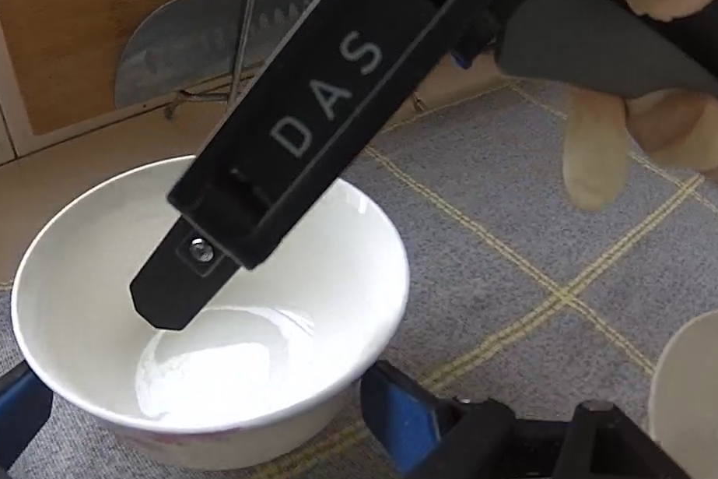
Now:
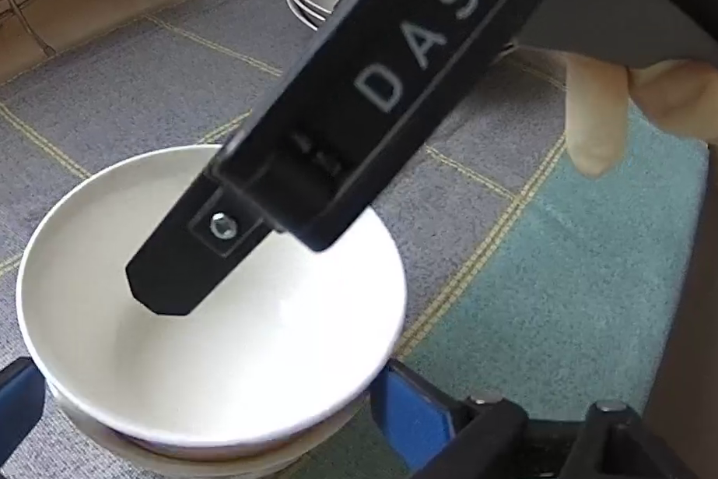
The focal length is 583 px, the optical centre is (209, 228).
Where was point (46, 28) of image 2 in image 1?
hidden
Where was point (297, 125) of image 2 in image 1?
on the gripper
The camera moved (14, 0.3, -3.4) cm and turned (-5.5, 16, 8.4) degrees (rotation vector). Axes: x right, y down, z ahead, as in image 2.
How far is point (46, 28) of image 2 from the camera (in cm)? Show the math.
Match in image 1: hidden, so can't triangulate
Estimated depth ≈ 44.7 cm
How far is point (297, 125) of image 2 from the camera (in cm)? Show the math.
Match in image 1: it moves with the camera, so can't triangulate
Estimated depth ≈ 7.3 cm
